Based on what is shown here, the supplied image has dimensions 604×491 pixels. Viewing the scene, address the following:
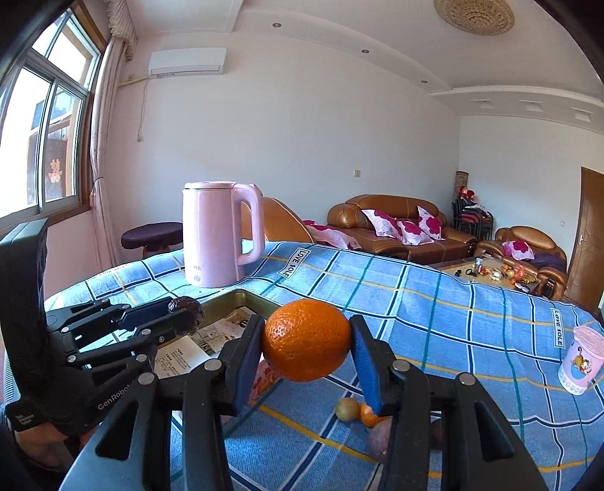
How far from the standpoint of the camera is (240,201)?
17.57 inches

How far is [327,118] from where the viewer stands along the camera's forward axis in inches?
92.70

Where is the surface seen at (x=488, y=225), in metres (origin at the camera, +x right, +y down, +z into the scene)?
(3.101, -0.587, 2.970)

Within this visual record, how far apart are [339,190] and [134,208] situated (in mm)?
2313

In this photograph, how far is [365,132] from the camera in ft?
8.533

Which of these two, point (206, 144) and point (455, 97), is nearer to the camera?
point (206, 144)

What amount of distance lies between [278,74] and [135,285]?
2626mm

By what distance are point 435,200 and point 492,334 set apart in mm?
3853

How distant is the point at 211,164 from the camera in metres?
2.028

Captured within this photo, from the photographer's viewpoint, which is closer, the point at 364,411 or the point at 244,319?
the point at 364,411

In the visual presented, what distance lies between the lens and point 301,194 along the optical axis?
252.2 cm

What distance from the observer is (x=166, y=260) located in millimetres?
503

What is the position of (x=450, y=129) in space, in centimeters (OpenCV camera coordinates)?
(276.3, -246.3, 322.1)

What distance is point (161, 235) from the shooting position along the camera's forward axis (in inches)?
62.24

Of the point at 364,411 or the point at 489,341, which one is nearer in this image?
the point at 364,411

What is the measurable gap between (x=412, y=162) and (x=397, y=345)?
3520 millimetres

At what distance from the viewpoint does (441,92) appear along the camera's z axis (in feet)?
8.551

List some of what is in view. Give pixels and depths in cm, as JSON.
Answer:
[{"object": "orange", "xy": [307, 346], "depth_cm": 9.6}]
